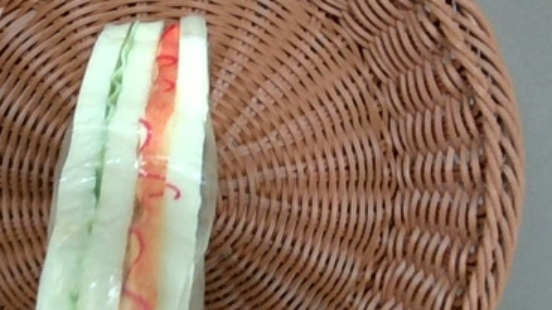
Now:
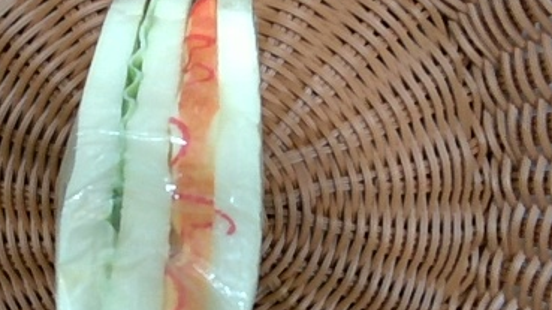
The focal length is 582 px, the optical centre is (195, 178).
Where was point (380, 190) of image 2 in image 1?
[310, 178]
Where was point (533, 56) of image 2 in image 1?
[419, 77]
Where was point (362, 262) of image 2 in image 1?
[296, 235]
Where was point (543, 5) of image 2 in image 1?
[423, 40]
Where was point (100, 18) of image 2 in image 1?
[93, 40]
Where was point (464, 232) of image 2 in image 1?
[376, 214]
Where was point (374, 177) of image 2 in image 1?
[305, 168]
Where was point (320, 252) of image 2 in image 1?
[263, 226]
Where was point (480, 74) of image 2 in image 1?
[386, 90]
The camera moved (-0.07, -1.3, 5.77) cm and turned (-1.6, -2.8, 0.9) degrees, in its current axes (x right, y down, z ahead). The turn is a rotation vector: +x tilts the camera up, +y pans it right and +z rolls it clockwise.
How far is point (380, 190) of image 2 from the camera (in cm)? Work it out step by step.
Same point in image 1: (310, 178)
Lens distortion: small
Without the rotation = (310, 178) rotated by (1.6, 2.8, -0.9) degrees = (340, 160)
Shift in x = 340 - 380 = -40 px
Pixels from centre = 340 - 195 = 145 px
Depth = (focal length · move right - pixels from centre · move ahead) / shift = (582 · (-0.07) - 145 · 5.77) / (-40) = (-40.74 - 836.65) / (-40) = -877.39 / (-40) = 21.9 cm
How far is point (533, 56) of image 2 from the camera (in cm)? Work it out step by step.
Same point in image 1: (419, 77)
Lens distortion: small
Without the rotation = (419, 77) rotated by (1.6, 2.8, -0.9) degrees = (452, 54)
Shift in x = 452 - 533 = -81 px
Pixels from centre = 452 - 195 = 257 px
Depth = (focal length · move right - pixels from centre · move ahead) / shift = (582 · (-0.07) - 257 · 5.77) / (-81) = (-40.74 - 1482.89) / (-81) = -1523.63 / (-81) = 18.8 cm
